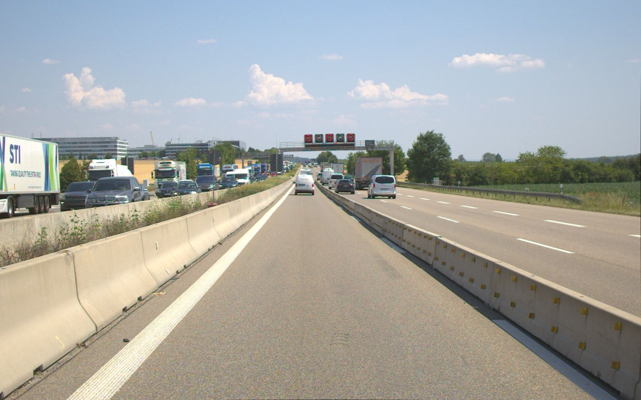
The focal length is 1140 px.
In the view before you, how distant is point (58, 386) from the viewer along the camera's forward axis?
834cm

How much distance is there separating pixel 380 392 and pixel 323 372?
0.92 metres

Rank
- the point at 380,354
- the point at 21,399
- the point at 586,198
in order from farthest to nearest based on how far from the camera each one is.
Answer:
1. the point at 586,198
2. the point at 380,354
3. the point at 21,399

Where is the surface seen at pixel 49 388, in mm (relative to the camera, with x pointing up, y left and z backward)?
(-1388, 1956, -8308)

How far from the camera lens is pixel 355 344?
10.6 m

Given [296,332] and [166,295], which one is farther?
[166,295]

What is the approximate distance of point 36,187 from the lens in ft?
193

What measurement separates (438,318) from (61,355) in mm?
4903

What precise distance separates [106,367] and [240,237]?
1992cm

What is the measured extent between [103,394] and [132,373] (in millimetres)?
911

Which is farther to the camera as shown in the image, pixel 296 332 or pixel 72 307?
pixel 296 332

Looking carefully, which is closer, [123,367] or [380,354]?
[123,367]

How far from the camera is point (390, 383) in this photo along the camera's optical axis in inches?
343

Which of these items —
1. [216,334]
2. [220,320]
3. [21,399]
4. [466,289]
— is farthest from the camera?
[466,289]

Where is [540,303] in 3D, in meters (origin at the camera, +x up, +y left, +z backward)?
(-1.08, -2.23, -11.49)

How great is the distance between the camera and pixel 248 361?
962 centimetres

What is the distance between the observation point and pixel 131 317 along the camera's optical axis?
12606mm

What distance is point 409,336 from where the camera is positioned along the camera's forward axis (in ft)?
36.6

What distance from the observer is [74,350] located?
9652 mm

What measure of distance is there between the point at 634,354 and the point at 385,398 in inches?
70.3

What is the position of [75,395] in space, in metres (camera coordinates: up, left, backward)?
(-1.40, 1.71, -8.04)

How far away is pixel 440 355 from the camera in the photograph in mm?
10046

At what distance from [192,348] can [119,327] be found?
1.69 meters
